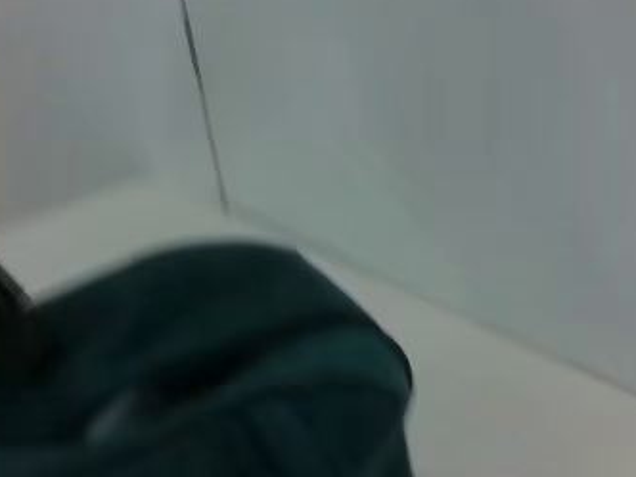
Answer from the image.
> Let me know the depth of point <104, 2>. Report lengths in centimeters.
80.4
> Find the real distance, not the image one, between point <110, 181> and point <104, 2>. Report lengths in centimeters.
17.0
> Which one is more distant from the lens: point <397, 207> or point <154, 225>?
point <154, 225>
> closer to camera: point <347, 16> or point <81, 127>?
point <347, 16>
